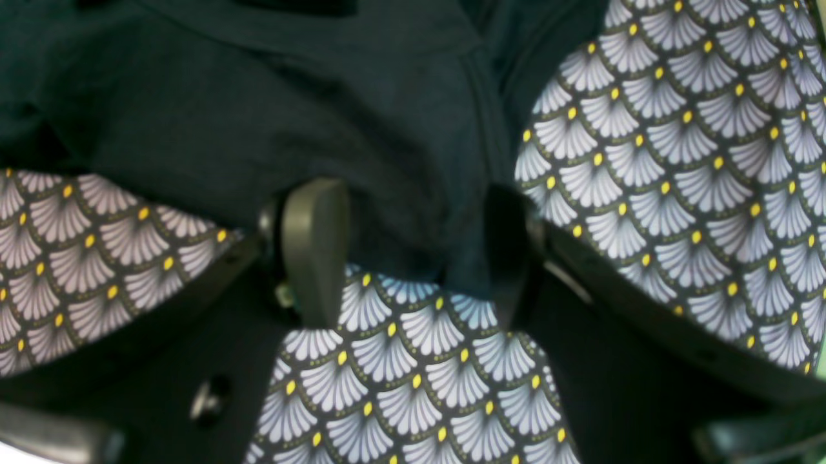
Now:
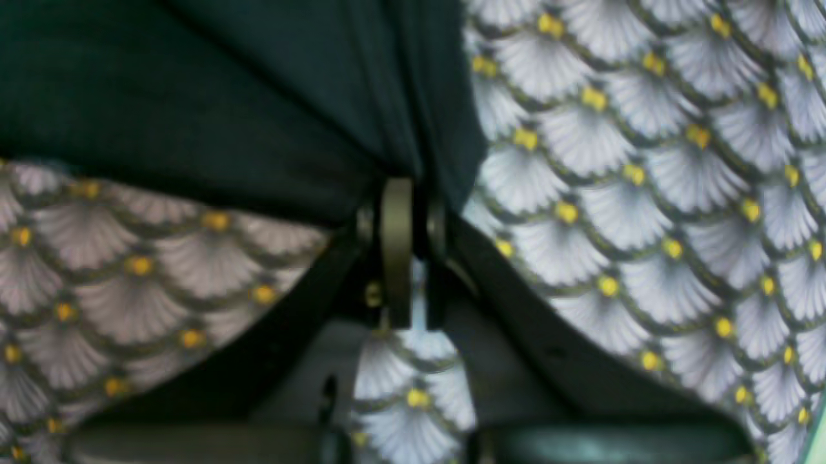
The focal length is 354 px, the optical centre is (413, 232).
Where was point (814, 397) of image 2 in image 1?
out of view
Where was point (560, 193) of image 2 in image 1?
hidden
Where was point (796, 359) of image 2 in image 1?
out of view
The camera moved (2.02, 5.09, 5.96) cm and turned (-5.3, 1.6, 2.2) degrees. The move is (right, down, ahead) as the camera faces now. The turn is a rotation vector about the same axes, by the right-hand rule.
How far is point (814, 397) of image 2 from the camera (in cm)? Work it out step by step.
Same point in image 1: out of view, so can't triangulate
Depth ~ 13.9 cm
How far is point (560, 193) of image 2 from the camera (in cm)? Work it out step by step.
Same point in image 1: hidden, so can't triangulate
Depth ~ 12.7 cm
